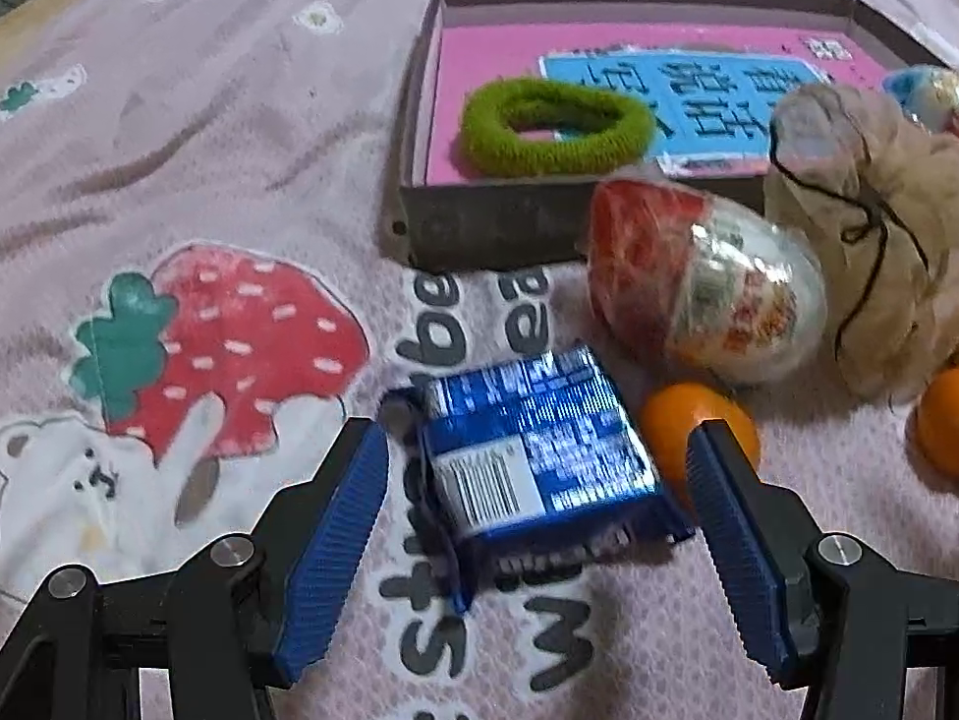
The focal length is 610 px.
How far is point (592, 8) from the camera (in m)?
0.369
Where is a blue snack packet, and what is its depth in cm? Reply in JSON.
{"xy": [542, 462], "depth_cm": 14.5}
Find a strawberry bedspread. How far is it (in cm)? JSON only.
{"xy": [61, 207], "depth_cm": 22.7}
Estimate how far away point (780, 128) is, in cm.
19.3
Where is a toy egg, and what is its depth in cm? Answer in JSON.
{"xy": [709, 280], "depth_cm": 15.6}
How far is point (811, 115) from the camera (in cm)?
19.0
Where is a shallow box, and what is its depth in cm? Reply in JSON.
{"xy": [492, 225], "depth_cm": 20.6}
